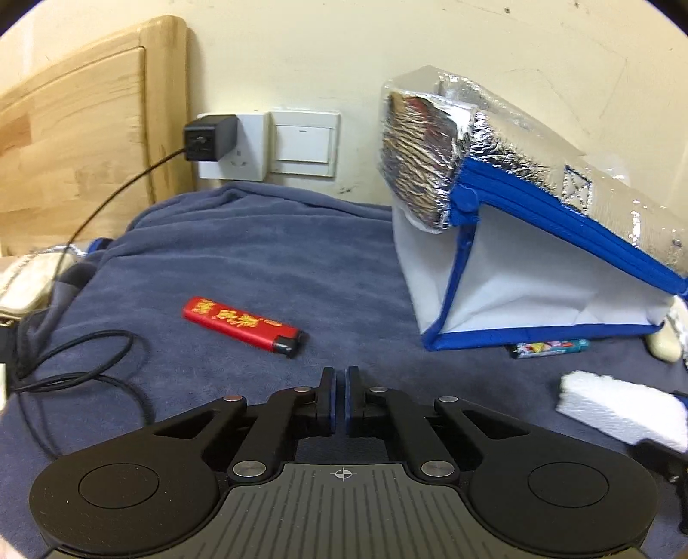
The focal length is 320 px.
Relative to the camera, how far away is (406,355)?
7.28 inches

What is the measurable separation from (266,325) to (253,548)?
0.147m

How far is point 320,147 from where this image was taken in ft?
1.219

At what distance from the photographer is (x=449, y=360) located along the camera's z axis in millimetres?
184

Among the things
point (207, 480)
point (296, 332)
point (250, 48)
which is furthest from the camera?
point (250, 48)

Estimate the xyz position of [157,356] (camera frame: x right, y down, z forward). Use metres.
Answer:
(-0.110, 0.035, 0.164)

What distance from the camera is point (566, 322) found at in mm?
190

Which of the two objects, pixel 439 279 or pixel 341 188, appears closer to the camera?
pixel 439 279

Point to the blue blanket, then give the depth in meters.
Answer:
(266, 257), 0.247 meters

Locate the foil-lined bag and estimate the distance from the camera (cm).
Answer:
(532, 257), 15.7 cm

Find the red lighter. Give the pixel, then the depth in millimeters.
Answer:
[244,326], 179 millimeters

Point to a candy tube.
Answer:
(551, 347)

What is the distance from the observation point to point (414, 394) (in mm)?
164

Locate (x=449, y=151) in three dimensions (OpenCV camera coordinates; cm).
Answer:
(4.3, -5.9, 11.7)

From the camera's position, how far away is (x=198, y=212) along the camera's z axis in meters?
0.283

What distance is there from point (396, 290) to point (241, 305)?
11.0cm

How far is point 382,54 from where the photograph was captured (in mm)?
297

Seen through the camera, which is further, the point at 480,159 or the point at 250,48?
the point at 250,48

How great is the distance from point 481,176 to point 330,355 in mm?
123

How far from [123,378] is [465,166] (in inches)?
8.05

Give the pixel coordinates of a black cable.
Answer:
(92,374)

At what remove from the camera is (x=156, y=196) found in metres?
0.349
